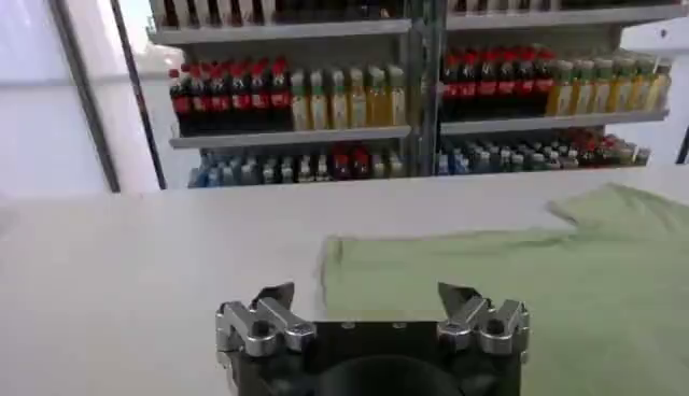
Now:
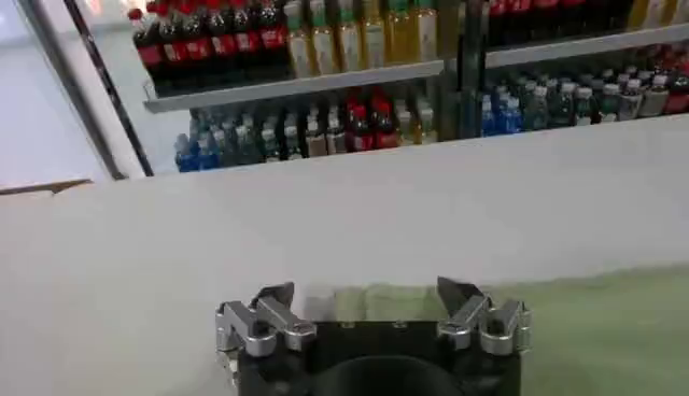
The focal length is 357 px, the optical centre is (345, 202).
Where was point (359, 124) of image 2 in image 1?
[342, 170]
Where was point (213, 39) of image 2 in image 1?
[233, 96]
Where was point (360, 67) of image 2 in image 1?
[346, 126]
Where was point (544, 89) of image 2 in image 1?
[488, 154]
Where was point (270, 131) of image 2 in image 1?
[270, 171]
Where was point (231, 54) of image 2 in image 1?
[246, 109]
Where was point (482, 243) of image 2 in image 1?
[403, 225]
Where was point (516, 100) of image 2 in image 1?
[467, 160]
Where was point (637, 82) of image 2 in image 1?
[557, 153]
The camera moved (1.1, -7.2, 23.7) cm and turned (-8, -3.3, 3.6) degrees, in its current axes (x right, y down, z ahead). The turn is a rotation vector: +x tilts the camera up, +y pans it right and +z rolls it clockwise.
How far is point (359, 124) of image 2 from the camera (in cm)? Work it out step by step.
In image 1: (342, 170)
Lens distortion: small
Corrected for the turn = (342, 170) rotated by (8, 3.3, -3.6) degrees = (359, 118)
Shift in y = 118 - 124 = -6 px, too small to triangulate
Depth by eye ~ 110.5 cm
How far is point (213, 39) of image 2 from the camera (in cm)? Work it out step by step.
In image 1: (233, 96)
Lens distortion: small
Corrected for the turn = (233, 96) rotated by (8, 3.3, -3.6) degrees = (242, 48)
Shift in x = 242 - 213 = 29 px
Pixels from centre = 242 - 345 = -103 px
Depth = (focal length * move right - pixels from centre * move ahead) / shift = (357 * 1.1 - (-103) * 23.7) / 29 = (392.7 - (-2441.1)) / 29 = 2833.8 / 29 = 97.7 cm
